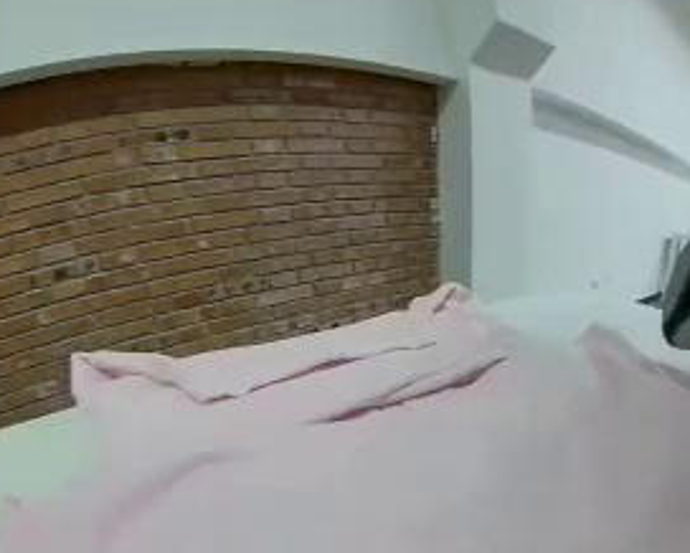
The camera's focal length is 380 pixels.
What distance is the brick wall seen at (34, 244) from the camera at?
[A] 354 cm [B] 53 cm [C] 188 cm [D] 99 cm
[D] 99 cm
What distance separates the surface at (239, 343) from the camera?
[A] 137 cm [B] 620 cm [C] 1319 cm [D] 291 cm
[A] 137 cm
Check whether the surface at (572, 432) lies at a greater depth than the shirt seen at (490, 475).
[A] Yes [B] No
[A] Yes
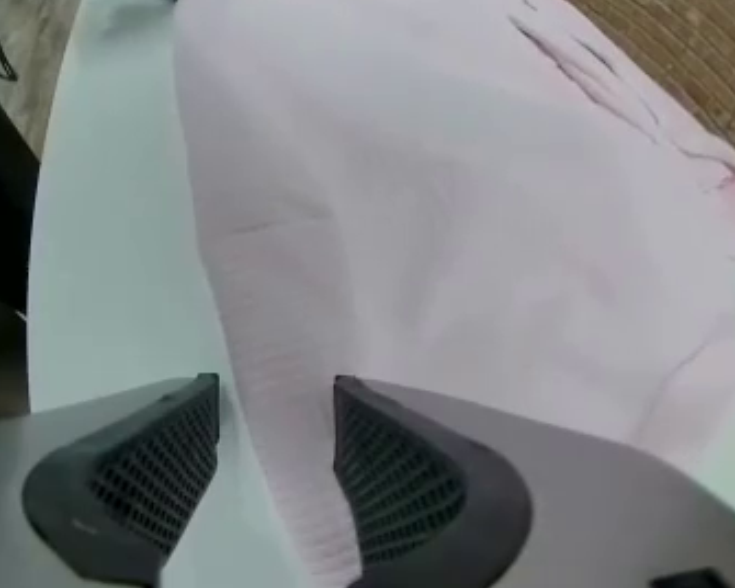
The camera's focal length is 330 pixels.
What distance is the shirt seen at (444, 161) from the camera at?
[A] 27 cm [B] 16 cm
[B] 16 cm
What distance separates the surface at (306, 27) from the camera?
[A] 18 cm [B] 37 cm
[A] 18 cm
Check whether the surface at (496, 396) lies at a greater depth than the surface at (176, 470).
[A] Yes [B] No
[A] Yes
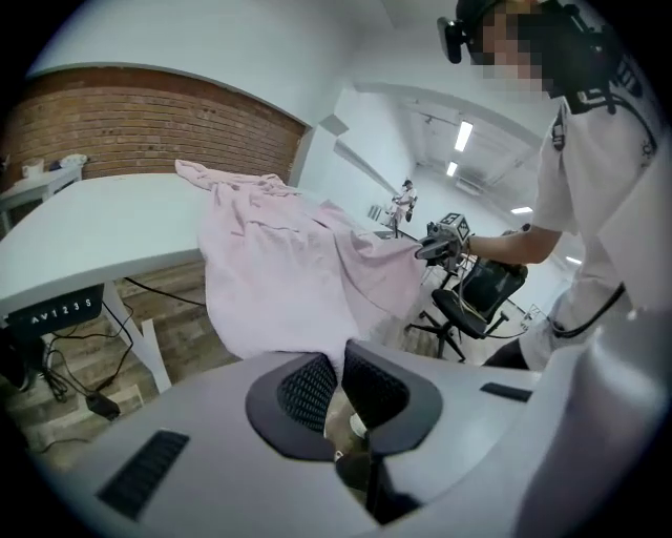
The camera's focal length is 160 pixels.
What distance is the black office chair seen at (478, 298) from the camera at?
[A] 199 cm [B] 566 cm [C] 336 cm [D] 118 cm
[D] 118 cm
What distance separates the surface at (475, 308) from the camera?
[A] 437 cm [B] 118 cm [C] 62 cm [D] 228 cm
[B] 118 cm
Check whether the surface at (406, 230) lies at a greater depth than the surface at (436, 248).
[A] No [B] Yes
[B] Yes
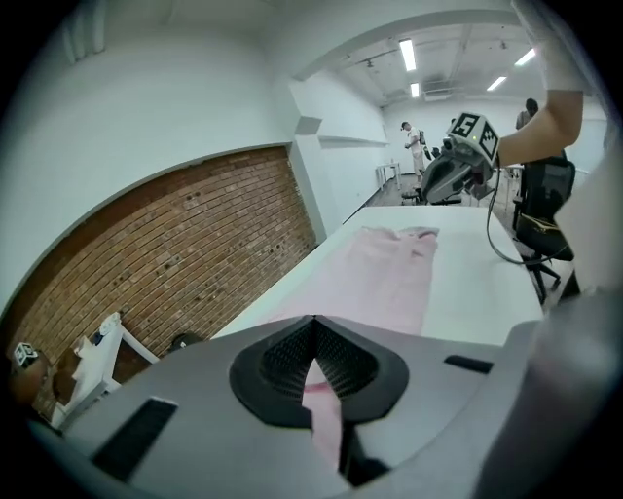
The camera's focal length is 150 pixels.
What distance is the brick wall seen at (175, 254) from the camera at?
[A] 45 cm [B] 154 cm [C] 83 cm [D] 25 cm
[C] 83 cm
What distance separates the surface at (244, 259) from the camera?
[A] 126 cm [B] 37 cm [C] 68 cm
[A] 126 cm
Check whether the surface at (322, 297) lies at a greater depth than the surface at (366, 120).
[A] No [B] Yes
[A] No
